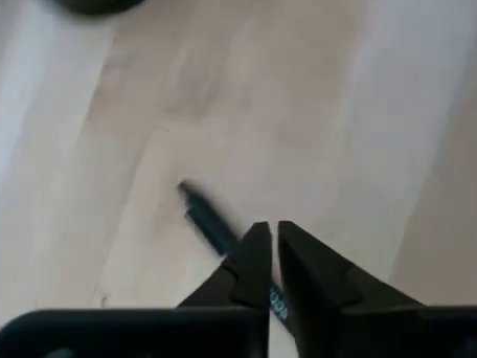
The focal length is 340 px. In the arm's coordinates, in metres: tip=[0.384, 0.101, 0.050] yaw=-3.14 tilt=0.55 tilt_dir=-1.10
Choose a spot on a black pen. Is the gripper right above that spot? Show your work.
Black pen: at (207, 223)
Where the gripper would land: (291, 228)
Error right in the image ≈ -0.043 m
Error up in the image ≈ 0.002 m
Image right, in the arm's axes = (cos(yaw), sin(yaw)) = (cos(-3.14), sin(-3.14)) = (-1.000, -0.002)
Image up, in the arm's axes = (-sin(yaw), cos(yaw)) = (0.002, -1.000)
Move = error right × image right + error up × image up = -0.043 × (-1.000, -0.002) + 0.002 × (0.002, -1.000) = (0.043, -0.002) m
Target = tip + move = (0.384, 0.101) + (0.043, -0.002) = (0.427, 0.099) m
Distance to move = √(0.043² + (-0.002)²) = 0.043 m
Lined up (within 0.02 m)? 0.043 ≥ 0.02, so no
